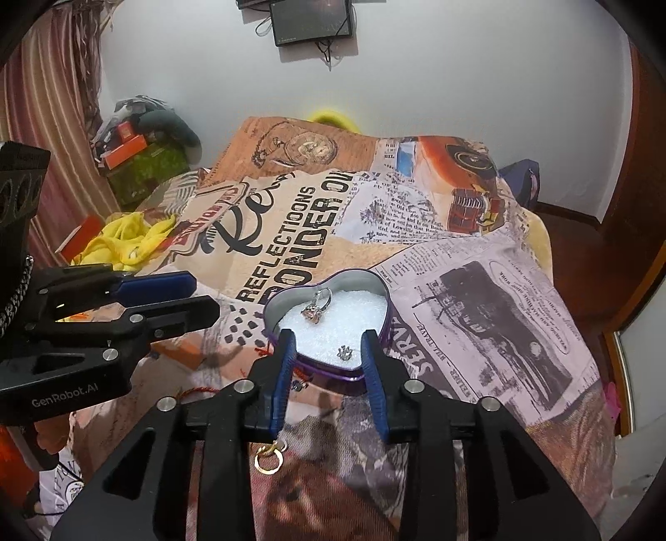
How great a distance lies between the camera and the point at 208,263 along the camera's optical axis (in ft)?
0.958

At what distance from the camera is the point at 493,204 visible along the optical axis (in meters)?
0.374

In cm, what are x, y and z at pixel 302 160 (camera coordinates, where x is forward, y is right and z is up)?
(55.5, -5.1, 26.6)

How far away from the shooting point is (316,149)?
579 mm

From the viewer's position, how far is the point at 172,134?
4.113 feet

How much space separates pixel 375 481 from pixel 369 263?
213mm

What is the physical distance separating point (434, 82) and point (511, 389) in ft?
4.608

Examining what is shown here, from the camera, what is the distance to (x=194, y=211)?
503 mm

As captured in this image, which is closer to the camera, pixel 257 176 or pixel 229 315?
pixel 229 315

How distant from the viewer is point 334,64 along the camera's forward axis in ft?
3.261

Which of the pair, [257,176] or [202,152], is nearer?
[257,176]

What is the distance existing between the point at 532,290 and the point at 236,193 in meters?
0.525

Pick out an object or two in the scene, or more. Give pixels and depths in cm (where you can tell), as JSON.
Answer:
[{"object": "purple heart-shaped tin", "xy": [387, 300], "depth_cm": 18.4}, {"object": "gold ring", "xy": [269, 458]}, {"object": "pink stone", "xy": [315, 314], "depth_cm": 19.6}, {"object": "small silver earring", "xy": [344, 353], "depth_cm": 17.0}]

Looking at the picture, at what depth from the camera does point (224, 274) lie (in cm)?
28.3

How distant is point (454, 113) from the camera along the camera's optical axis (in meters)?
1.040

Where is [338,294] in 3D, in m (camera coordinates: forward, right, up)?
(0.217, 0.012, -0.016)

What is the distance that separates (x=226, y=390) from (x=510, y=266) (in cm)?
29.6

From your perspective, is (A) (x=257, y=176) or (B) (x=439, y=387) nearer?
(B) (x=439, y=387)
